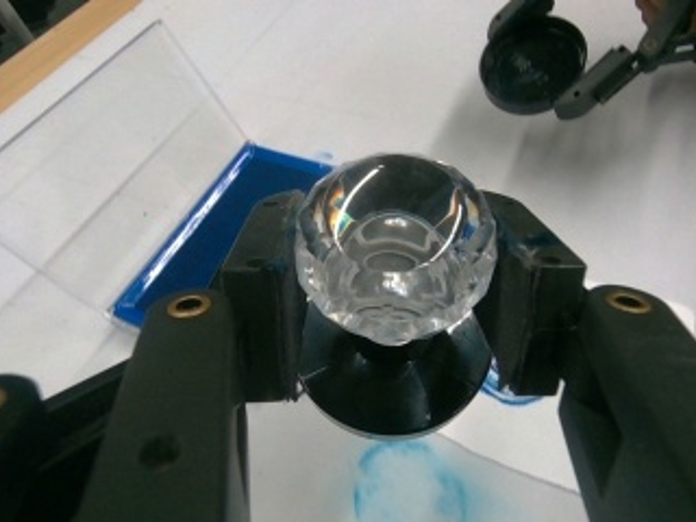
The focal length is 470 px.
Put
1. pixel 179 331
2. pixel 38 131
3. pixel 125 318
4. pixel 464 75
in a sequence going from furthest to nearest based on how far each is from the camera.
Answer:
pixel 464 75
pixel 125 318
pixel 38 131
pixel 179 331

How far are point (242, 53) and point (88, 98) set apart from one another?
0.193m

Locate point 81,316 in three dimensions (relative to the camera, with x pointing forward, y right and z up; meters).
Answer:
(0.261, -0.146, -0.030)

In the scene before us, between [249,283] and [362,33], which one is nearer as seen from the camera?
[249,283]

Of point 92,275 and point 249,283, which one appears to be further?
point 92,275

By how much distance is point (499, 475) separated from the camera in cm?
19.4

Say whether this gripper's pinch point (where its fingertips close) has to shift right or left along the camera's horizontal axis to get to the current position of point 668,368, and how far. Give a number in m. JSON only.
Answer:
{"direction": "right", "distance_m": 0.034}

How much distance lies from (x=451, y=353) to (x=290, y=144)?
9.85 inches

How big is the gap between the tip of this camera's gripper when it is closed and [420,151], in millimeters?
214

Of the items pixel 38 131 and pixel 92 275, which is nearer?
pixel 38 131

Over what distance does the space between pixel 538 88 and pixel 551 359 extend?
206 millimetres

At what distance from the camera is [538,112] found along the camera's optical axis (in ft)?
0.821

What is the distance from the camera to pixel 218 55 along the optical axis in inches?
15.64

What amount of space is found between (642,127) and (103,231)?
35.0 cm

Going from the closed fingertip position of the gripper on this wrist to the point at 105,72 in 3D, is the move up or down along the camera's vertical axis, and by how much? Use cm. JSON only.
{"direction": "up", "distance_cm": 8.8}

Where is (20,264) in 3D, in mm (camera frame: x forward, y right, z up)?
(287, -196, -2)

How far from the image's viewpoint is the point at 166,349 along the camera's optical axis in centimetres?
6.8

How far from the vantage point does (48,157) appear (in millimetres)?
222

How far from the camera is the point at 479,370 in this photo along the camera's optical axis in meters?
0.103

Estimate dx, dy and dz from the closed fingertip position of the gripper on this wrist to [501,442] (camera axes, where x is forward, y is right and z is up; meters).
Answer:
(0.094, 0.058, -0.083)

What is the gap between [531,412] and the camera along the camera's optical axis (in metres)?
0.207

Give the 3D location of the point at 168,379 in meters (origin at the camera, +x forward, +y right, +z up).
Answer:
(0.062, -0.023, -0.015)

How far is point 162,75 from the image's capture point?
262 millimetres

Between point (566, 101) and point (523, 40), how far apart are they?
0.049 metres

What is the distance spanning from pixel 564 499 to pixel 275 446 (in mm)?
123

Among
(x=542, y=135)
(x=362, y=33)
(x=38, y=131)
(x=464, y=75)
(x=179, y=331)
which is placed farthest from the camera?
(x=362, y=33)

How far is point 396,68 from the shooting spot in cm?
36.2
